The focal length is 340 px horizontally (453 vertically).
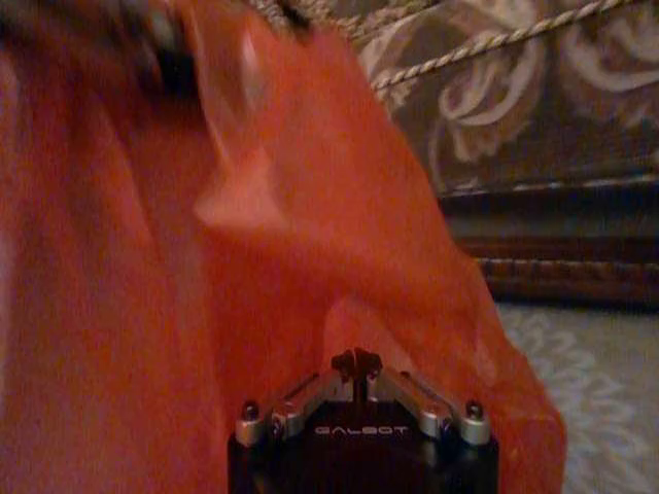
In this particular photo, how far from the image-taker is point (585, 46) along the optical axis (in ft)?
1.341

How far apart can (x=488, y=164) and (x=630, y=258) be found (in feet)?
0.903

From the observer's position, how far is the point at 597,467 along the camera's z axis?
18.86 inches

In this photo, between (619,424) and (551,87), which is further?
(619,424)

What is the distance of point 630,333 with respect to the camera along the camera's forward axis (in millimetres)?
606

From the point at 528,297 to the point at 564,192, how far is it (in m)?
0.312

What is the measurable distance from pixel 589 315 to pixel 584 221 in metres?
0.193

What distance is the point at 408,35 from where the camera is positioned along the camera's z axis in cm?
53.2

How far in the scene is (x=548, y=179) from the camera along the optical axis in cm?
46.8

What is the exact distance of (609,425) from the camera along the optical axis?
0.513 metres

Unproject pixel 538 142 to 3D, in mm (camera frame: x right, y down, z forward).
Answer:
(282, -115, 457)

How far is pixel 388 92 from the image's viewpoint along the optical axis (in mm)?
538

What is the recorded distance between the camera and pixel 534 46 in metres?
0.434

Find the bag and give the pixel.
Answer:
[257,258]

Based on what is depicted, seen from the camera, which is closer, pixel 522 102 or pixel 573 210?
pixel 522 102

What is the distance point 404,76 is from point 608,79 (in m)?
0.257

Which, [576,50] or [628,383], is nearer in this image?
[576,50]

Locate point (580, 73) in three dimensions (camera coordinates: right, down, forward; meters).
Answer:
(0.310, -0.170, 0.417)
